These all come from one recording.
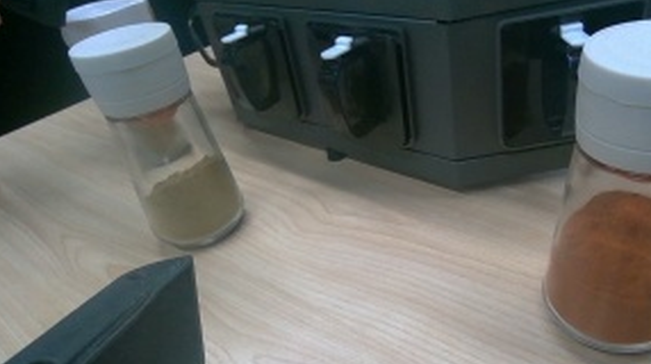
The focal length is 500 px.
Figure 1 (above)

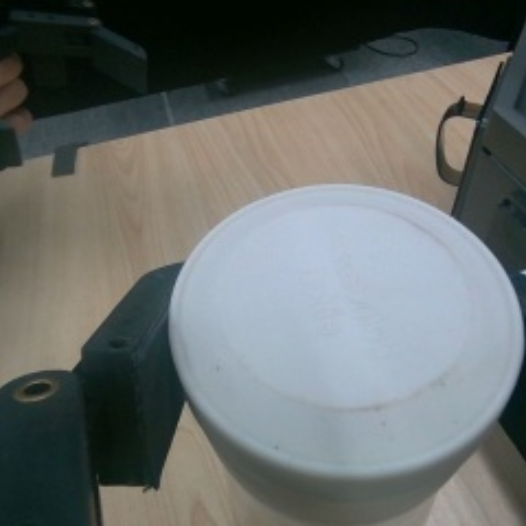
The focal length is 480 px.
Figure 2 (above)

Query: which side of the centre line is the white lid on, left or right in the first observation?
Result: Left
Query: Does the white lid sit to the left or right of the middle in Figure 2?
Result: Right
